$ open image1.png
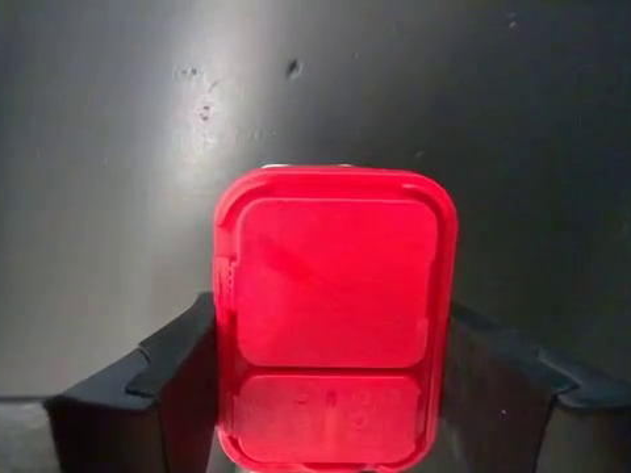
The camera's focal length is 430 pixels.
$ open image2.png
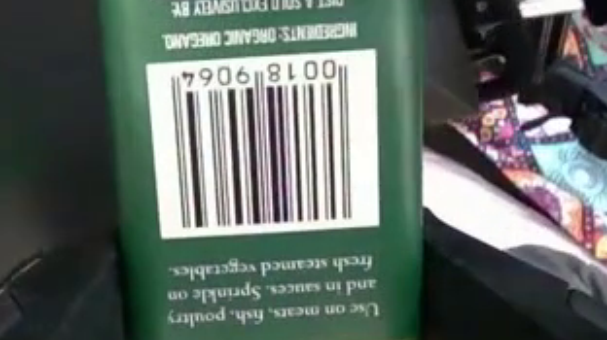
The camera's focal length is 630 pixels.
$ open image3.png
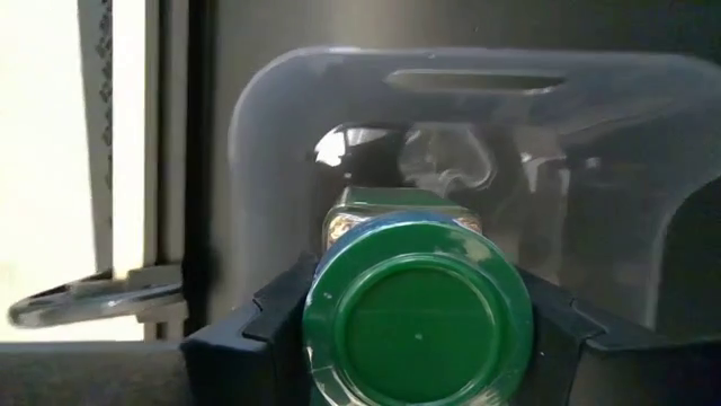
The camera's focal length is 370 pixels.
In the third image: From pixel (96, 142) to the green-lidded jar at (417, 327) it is 7.7 inches.
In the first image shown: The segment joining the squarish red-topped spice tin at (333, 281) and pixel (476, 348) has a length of 1.1 inches.
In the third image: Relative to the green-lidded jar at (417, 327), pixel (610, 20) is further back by 4.0 inches.
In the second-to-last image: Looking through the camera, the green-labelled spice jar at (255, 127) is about 3.0 inches away.
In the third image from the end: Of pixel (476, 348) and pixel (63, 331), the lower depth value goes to pixel (476, 348).
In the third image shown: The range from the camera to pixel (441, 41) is 6.7 inches.
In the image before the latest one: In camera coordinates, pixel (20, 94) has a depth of 13.3 inches.
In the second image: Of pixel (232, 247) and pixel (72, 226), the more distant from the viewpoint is pixel (72, 226).
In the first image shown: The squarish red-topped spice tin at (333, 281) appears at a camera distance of 3.3 inches.
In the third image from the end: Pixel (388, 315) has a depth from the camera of 3.4 inches.
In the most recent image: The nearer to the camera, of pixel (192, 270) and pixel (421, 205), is pixel (421, 205).
